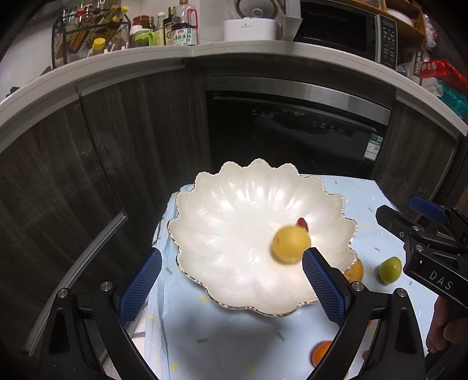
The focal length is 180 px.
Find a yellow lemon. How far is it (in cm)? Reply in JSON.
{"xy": [291, 240], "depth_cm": 23.9}
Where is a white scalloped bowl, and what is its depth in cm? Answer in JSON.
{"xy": [226, 224], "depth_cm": 31.5}
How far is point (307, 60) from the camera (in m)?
0.335
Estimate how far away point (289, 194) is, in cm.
34.2
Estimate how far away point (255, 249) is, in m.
0.279
